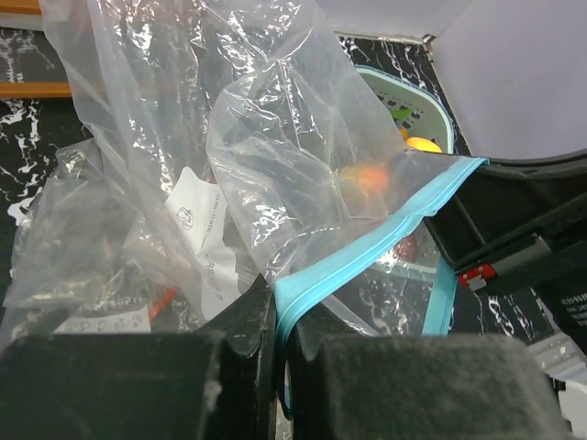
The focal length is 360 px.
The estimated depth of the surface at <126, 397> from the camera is 30 mm.
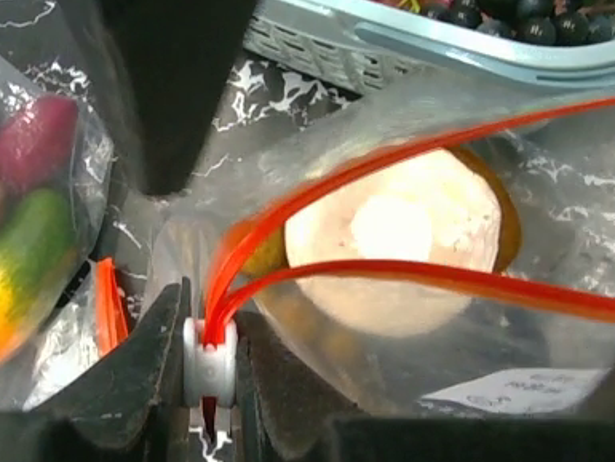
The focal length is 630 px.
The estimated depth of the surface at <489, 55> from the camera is 227 mm.
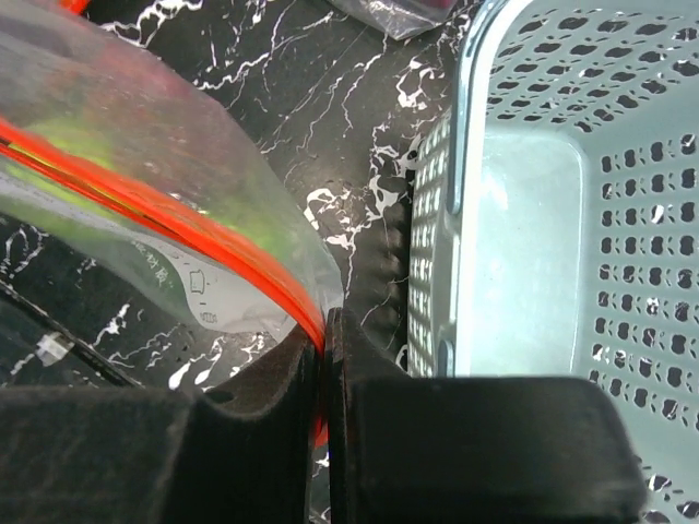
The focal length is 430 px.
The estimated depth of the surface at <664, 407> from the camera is 286 mm.
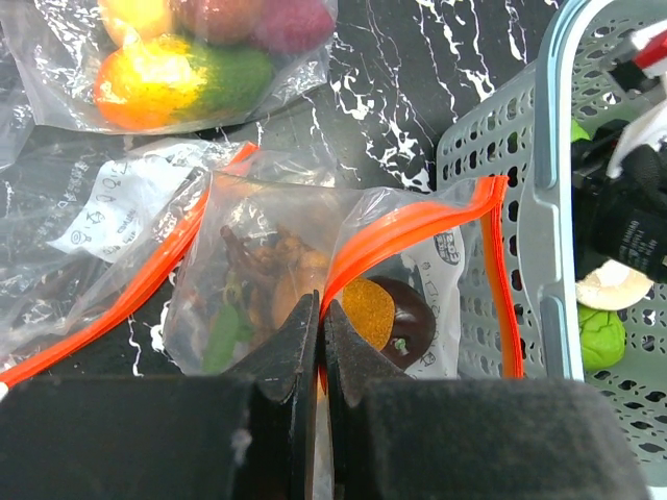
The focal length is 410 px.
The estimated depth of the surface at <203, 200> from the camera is 299 mm.
